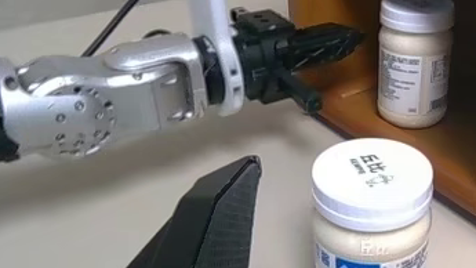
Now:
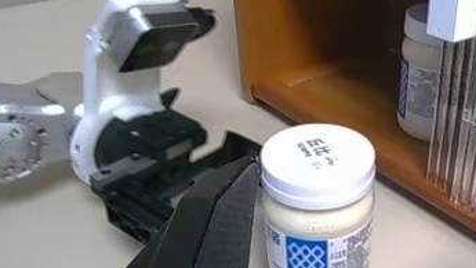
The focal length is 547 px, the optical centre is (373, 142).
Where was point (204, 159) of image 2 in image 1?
hidden
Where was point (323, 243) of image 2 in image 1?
[375, 267]
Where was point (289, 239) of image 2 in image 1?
[339, 261]
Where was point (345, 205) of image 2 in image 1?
[400, 227]
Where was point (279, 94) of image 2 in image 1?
[333, 106]
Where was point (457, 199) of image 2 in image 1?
out of view
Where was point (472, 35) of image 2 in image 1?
out of view
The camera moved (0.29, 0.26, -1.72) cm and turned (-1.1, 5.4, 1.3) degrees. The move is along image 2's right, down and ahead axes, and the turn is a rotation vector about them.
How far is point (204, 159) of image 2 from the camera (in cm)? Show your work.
In image 1: hidden, so can't triangulate
Estimated depth ≈ 33.0 cm
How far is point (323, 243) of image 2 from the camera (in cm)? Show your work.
In image 1: (375, 267)
Lens distortion: small
Without the rotation = (375, 267) rotated by (1.1, -5.4, -1.3) degrees = (326, 257)
Shift in y = 257 − 243 = 14 px
Pixels from centre = 257 − 142 = 115 px
Depth = (focal length × move down − pixels from centre × move ahead) / shift = (547 × 0.26 − 115 × (-1.72)) / 14 = (142.22 − (-197.8)) / 14 = 340.02 / 14 = 24.3 cm
